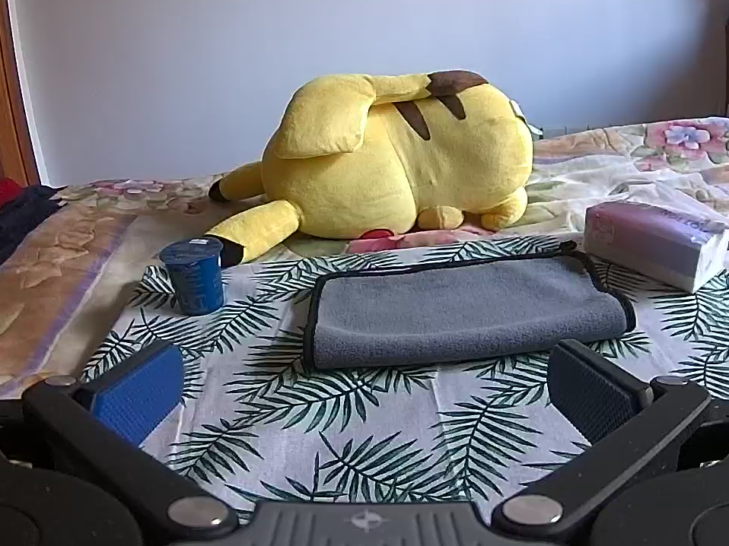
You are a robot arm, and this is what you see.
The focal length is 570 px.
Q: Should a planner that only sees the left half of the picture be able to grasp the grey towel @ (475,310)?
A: no
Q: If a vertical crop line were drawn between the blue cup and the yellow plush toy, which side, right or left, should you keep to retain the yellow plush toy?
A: right
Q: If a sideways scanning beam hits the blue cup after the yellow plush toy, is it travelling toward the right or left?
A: left
